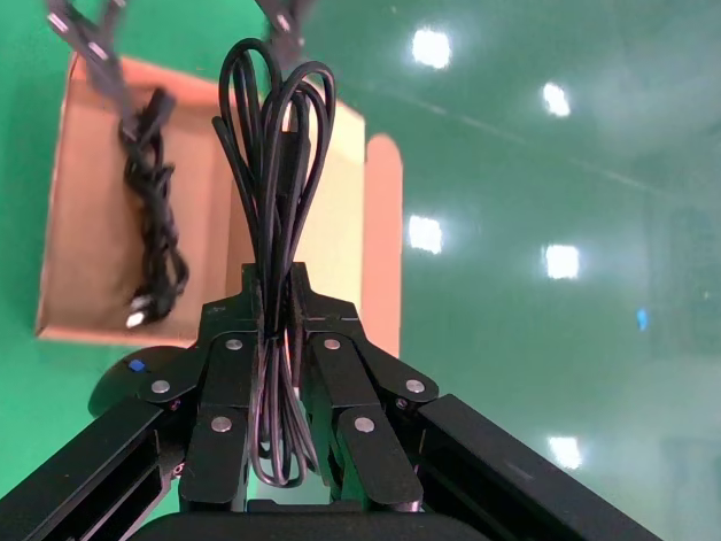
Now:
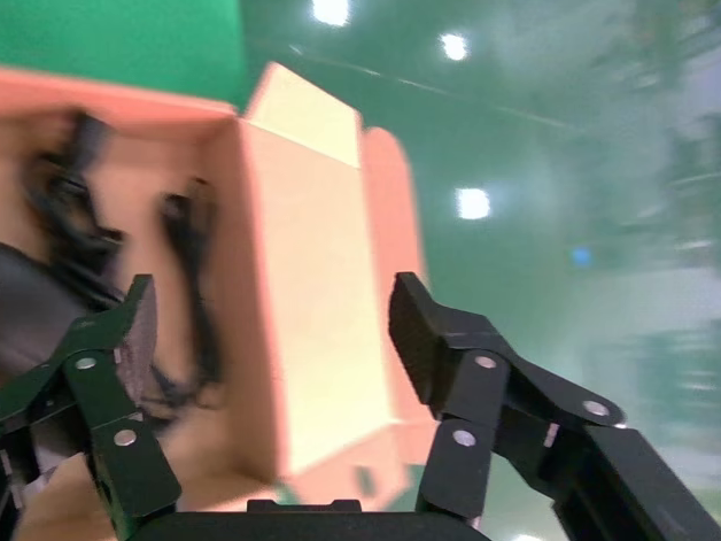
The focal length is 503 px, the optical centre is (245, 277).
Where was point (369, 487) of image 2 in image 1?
hidden
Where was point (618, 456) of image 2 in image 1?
on the gripper
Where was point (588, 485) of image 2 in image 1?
on the gripper
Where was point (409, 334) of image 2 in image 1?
on the gripper
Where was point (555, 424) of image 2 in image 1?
on the gripper
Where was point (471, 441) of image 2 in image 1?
on the gripper
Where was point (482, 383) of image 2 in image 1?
on the gripper
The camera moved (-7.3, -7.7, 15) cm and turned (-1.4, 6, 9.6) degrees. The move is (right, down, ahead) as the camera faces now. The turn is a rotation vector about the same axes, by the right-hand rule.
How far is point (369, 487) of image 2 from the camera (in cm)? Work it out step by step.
Same point in image 1: hidden, so can't triangulate
Estimated depth ≈ 37.0 cm
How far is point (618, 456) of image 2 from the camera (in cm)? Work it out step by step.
Same point in image 1: it moves with the camera, so can't triangulate
Estimated depth ≈ 8.7 cm
